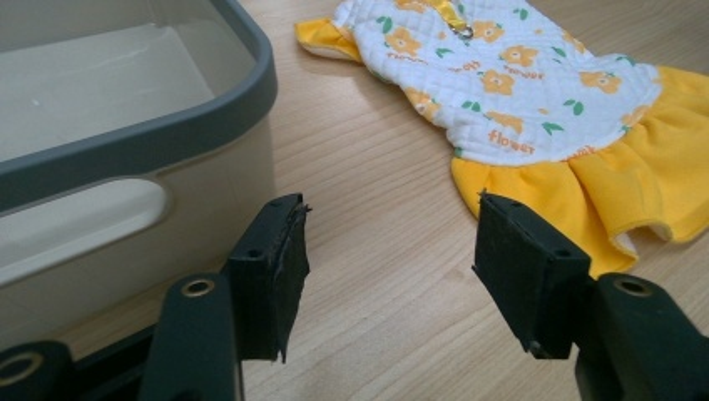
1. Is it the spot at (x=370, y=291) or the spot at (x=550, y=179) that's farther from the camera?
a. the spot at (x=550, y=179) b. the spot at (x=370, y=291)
a
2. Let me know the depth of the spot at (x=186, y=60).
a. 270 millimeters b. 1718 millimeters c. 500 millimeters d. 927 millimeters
a
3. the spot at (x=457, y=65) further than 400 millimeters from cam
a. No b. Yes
a
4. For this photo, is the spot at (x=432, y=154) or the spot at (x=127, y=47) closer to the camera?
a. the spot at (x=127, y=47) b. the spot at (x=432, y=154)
b
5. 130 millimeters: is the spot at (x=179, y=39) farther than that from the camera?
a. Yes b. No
a
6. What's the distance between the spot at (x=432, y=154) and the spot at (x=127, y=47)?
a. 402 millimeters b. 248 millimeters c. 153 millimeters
b
